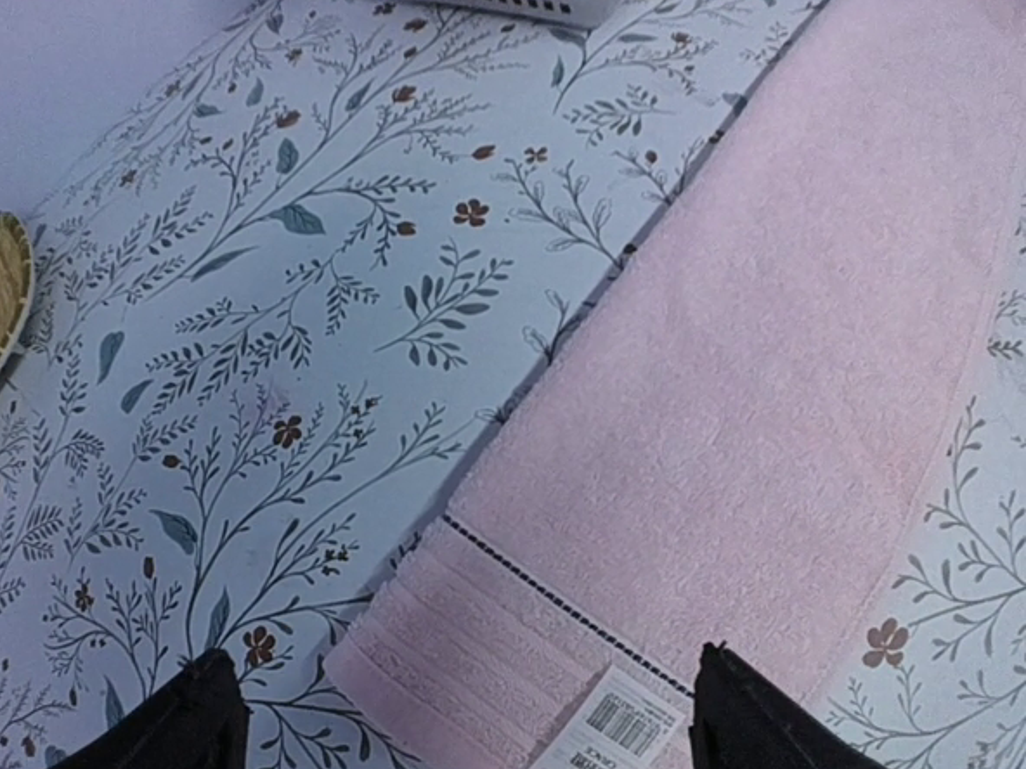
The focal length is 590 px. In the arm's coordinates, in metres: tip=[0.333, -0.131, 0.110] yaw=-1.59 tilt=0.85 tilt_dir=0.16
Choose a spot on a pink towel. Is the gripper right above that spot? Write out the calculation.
Pink towel: at (707, 478)
Spot straight below the gripper: (530, 652)
Gap right in the picture ≈ 0.066 m
Gap up in the picture ≈ 0.057 m
Picture right, in the arm's axes = (cos(yaw), sin(yaw)) = (cos(-1.59), sin(-1.59)) = (-0.019, -1.000)
Picture up, in the arm's axes = (-sin(yaw), cos(yaw)) = (1.000, -0.019)
Move = gap right * picture right + gap up * picture up = 0.066 * (-0.019, -1.000) + 0.057 * (1.000, -0.019) = (0.056, -0.067) m
New position = tip + move = (0.333, -0.131) + (0.056, -0.067) = (0.389, -0.198) m
Length of the move = sqrt(0.056^2 + (-0.067)^2) = 0.087 m
Lined up (within 0.02 m)? 0.087 >= 0.02, so no
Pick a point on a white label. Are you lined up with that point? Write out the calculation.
White label: at (623, 724)
Spot straight below the gripper: (530, 652)
Gap right in the picture ≈ 0.032 m
Gap up in the picture ≈ -0.026 m
Picture right, in the arm's axes = (cos(yaw), sin(yaw)) = (cos(-1.59), sin(-1.59)) = (-0.019, -1.000)
Picture up, in the arm's axes = (-sin(yaw), cos(yaw)) = (1.000, -0.019)
Move = gap right * picture right + gap up * picture up = 0.032 * (-0.019, -1.000) + (-0.026) * (1.000, -0.019) = (-0.027, -0.032) m
New position = tip + move = (0.333, -0.131) + (-0.027, -0.032) = (0.306, -0.163) m
Length of the move = sqrt((-0.027)^2 + (-0.032)^2) = 0.042 m
Lined up (within 0.02 m)? 0.042 >= 0.02, so no
